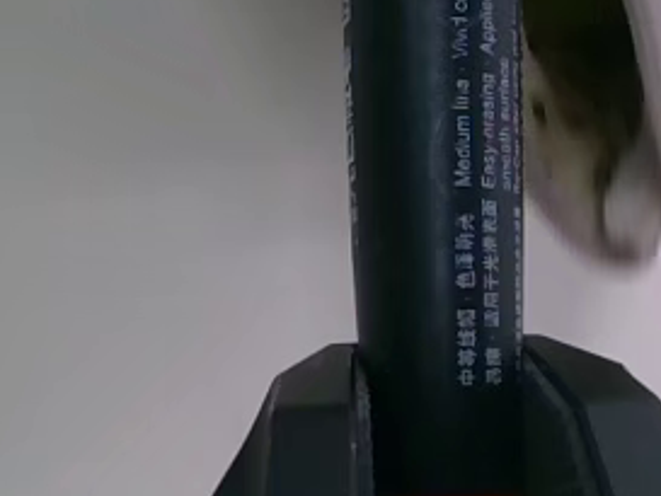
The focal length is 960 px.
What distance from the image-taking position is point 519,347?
0.301 ft

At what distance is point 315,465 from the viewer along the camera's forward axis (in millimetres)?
71

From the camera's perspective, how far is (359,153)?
93 mm

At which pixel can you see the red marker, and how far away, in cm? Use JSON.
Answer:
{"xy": [417, 151], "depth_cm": 8.9}

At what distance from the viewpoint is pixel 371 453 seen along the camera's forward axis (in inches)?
3.52

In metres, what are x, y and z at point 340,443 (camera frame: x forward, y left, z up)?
(0.074, -0.001, -0.015)

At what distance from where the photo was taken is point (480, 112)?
0.293 feet

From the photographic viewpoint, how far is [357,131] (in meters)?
0.09

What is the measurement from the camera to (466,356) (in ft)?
0.29

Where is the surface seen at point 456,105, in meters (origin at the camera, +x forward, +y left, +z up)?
(0.089, -0.012, 0.013)

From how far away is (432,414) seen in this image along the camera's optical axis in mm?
88
